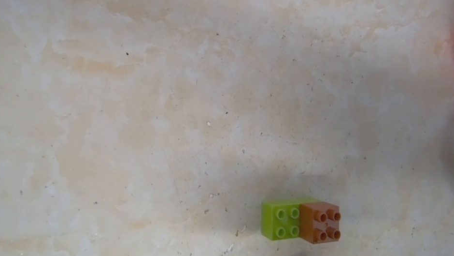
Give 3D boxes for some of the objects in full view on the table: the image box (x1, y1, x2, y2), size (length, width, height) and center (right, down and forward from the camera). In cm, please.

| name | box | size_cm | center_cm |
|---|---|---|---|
| brown toy block | [299, 202, 340, 244] | [3.2, 2.9, 4.1] | [8.0, 8.0, 34.0] |
| green toy block | [261, 197, 318, 241] | [4.6, 3.3, 2.2] | [5.5, 7.9, 33.8] |

